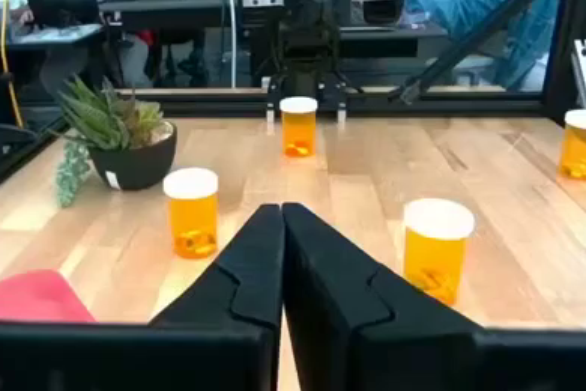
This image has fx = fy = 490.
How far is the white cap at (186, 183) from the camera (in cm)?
39.8
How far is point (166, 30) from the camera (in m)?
1.111
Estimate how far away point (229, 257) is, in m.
0.077
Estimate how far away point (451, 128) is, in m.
0.671
